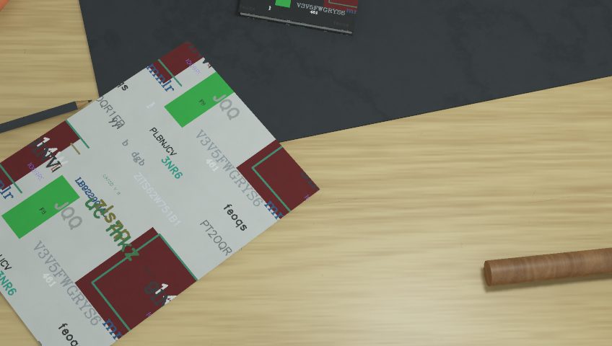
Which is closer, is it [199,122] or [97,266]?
[97,266]

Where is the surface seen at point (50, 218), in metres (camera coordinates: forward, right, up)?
(1.026, -0.241, -0.043)

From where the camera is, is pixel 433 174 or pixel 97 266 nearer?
pixel 97 266

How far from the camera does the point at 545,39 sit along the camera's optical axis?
115.6 centimetres

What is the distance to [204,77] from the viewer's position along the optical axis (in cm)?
110.1

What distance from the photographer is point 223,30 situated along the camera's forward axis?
1125 mm

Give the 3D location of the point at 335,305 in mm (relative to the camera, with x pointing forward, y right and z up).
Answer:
(1020, 27, -124)

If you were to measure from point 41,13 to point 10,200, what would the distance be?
0.208 m

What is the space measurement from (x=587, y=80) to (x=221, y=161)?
1.292 feet

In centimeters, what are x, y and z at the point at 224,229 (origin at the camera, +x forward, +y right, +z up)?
(103.7, -7.7, -5.4)

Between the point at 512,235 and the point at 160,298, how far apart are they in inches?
13.57

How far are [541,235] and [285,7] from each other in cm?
34.9

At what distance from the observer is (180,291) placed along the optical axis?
100.9 centimetres

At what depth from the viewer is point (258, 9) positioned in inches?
44.41

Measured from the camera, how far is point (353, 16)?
3.723 feet

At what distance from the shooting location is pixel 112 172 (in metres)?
1.050

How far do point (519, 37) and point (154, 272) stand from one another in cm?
45.7

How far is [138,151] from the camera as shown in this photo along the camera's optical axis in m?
1.062

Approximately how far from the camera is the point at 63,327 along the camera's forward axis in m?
0.986

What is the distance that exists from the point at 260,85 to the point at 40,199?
245mm
